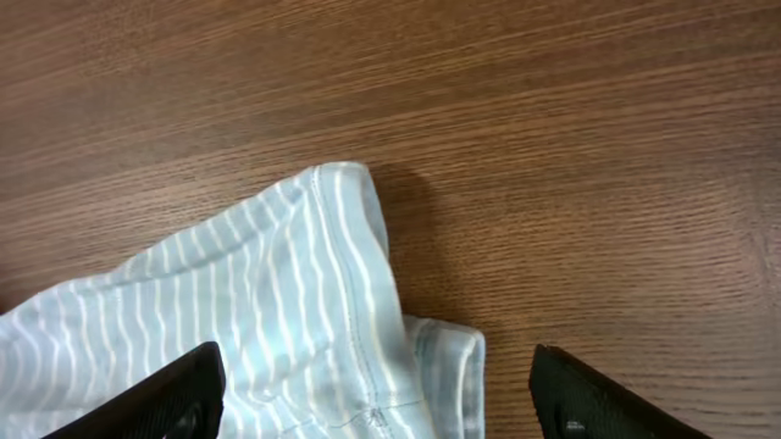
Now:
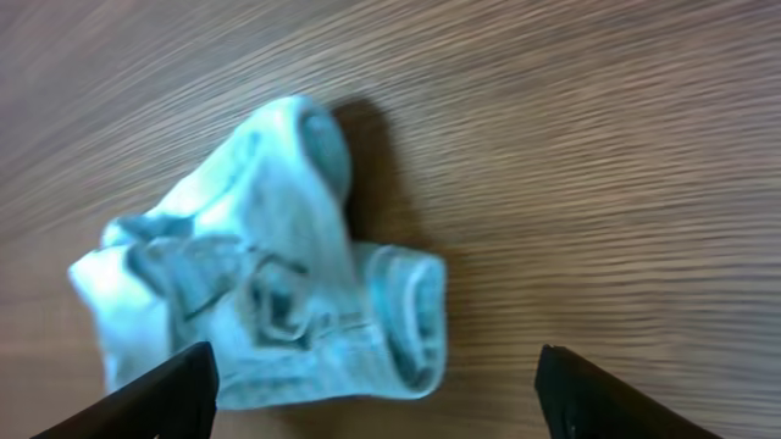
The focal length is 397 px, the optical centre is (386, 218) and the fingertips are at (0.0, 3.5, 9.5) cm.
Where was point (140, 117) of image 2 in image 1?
[53, 198]
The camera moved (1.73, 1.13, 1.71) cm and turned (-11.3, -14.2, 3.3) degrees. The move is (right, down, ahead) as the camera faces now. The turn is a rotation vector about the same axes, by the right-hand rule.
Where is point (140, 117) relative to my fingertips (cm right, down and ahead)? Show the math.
In image 1: (53, 198)
Lens distortion: small
Without the rotation = (53, 198) rotated by (11.3, 14.2, -3.3) degrees = (186, 141)
Parallax in x = 186 - 140 = 46 px
Pixels from centre = 186 - 386 = -200 px
Depth = (focal length * move right - pixels from centre * move ahead) / parallax = (397 * 1.73 - (-200) * 1.71) / 46 = (686.81 - (-342)) / 46 = 1028.81 / 46 = 22.4 cm
Right of the camera = (x - centre x) * depth / focal length = (140 - 386) * 22.4 / 397 = -13.9 cm
Down from the camera = (y - centre y) * depth / focal length = (117 - 218) * 22.4 / 397 = -5.7 cm
Offset = (right, down, depth) - fingertips = (-13.9, -5.7, 22.4) - (0.0, 3.5, 9.5) = (-13.9, -9.2, 12.9) cm
Between the fingers? no
